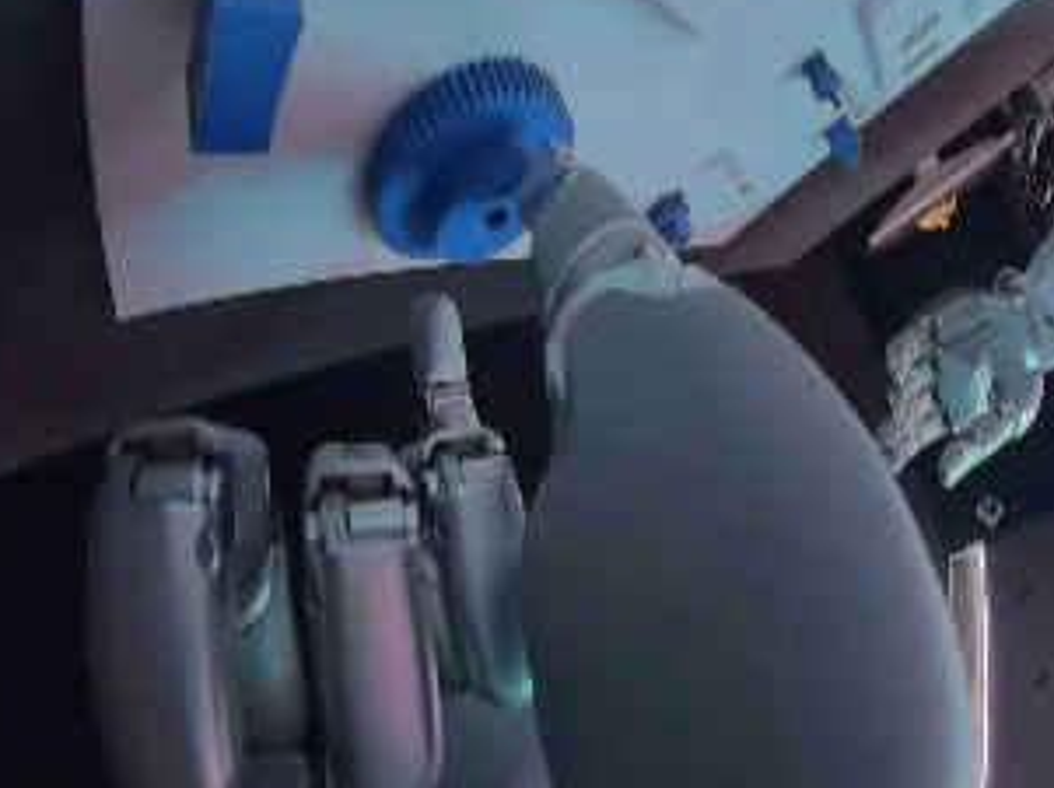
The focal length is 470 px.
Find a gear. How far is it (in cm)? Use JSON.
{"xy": [470, 155], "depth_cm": 11.0}
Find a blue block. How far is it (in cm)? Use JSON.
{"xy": [243, 26], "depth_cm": 4.2}
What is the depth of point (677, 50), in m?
0.131
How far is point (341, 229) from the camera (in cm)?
12.8
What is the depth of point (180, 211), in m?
0.085
